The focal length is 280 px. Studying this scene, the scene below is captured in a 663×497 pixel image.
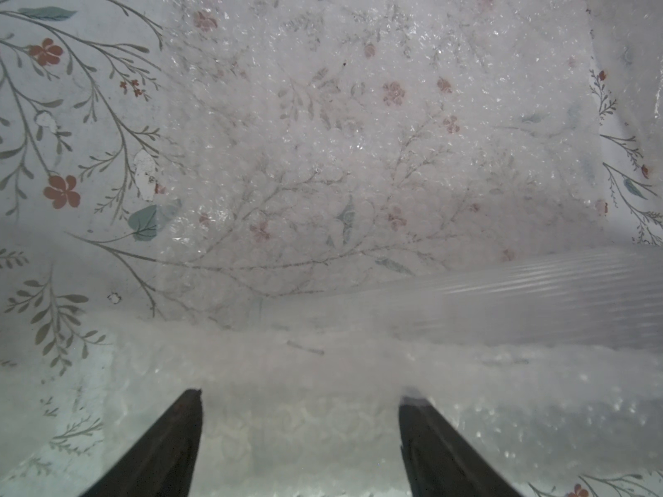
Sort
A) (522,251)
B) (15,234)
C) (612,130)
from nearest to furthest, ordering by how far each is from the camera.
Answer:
(15,234) < (522,251) < (612,130)

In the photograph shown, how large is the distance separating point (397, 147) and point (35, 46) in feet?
0.732

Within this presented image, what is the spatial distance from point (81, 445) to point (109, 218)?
0.374ft

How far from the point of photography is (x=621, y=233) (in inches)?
8.73

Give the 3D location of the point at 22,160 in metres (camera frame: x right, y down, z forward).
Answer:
(-0.171, -0.046, 0.138)

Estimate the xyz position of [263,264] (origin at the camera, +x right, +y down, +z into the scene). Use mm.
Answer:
(-42, 9, 163)

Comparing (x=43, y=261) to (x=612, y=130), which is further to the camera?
(x=612, y=130)

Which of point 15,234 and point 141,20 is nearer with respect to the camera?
point 15,234

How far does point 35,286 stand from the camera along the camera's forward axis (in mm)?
135

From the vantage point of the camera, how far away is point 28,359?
13.2 centimetres

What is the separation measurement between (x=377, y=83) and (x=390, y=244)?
0.102 metres

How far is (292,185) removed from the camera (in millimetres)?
171

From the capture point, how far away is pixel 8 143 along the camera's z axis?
13.7cm

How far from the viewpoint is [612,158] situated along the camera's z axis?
22.6 cm

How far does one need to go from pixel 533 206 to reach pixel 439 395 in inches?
5.46

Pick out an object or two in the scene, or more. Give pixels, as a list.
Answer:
- clear ribbed glass vase (573, 296)

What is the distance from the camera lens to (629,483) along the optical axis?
0.208m

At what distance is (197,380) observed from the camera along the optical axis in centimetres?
14.7
